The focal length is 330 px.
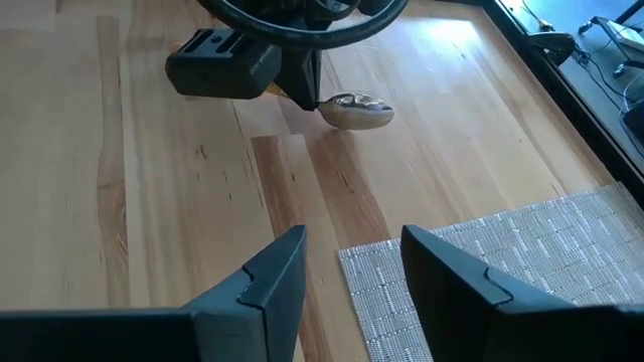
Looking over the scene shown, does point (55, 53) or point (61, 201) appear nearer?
point (61, 201)

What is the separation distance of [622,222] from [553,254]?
12.2cm

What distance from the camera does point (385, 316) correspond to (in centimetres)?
21.9

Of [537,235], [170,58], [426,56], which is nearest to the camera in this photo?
[170,58]

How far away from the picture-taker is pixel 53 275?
0.176 metres

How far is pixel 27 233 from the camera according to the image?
0.596 feet

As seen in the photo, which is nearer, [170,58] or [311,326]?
[170,58]

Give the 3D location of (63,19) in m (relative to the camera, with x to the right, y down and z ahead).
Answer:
(-0.213, -0.132, 0.261)

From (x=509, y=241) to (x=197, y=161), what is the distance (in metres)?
0.267

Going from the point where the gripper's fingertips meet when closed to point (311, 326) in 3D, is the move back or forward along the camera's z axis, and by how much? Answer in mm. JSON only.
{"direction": "forward", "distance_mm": 93}

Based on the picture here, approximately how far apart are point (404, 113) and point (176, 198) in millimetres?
224

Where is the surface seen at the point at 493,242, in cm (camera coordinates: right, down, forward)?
(14.4, 5.2, 27.8)

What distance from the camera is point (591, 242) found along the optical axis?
31.3 cm

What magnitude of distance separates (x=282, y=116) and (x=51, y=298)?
19.3 cm

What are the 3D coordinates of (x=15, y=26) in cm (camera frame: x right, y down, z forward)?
(-23.5, -11.8, 24.5)

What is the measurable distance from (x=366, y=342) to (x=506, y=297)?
16.7 centimetres

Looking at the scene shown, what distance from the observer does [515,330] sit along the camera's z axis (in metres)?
0.053

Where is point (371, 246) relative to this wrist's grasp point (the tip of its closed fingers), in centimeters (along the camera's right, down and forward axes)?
(2.4, 2.9, 13.3)

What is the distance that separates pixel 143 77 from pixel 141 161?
7.9 centimetres

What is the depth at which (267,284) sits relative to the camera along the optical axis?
0.215ft

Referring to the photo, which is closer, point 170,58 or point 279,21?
point 170,58

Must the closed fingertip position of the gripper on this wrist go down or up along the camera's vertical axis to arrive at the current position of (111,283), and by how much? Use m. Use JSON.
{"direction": "down", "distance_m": 0.038}

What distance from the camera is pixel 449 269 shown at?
7.3 cm

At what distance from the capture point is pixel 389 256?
0.794 feet

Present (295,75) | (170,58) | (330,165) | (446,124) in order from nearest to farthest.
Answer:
(170,58) → (295,75) → (330,165) → (446,124)

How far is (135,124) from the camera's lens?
234 millimetres

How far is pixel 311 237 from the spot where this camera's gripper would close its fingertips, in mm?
126
